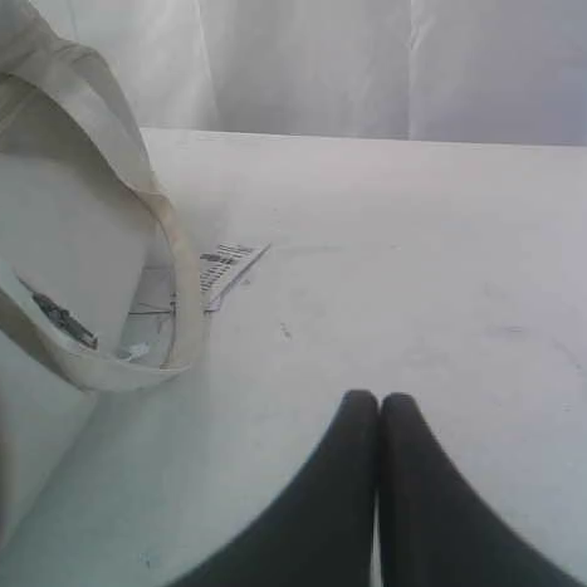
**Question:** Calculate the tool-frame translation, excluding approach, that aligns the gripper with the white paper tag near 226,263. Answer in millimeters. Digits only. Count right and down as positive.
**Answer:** [-115, 90]

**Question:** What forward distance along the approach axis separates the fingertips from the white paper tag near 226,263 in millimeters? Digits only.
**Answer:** 361

